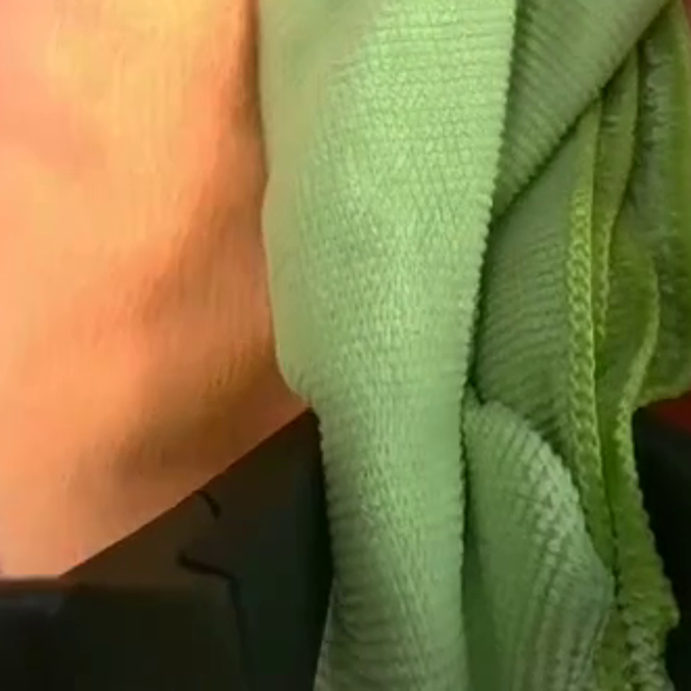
**Please estimate the fingertips' distance from the rolled lime green towel @ (468, 253). Use cm. Leave out the unit.**
3.1

**Please estimate the fingertips' distance from the orange towel @ (92, 253). Use cm. Leave out the unit.**
7.0

